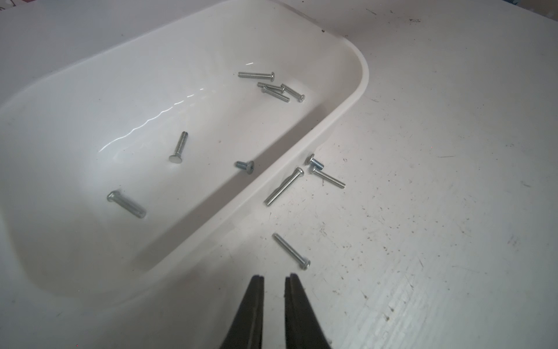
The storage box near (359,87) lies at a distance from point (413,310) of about 15.4 centimetres.
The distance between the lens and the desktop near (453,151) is 20.3 centimetres.
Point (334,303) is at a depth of 13.9 centimetres.
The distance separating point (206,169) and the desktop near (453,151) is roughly 25.0 centimetres.
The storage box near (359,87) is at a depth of 14.2 centimetres.
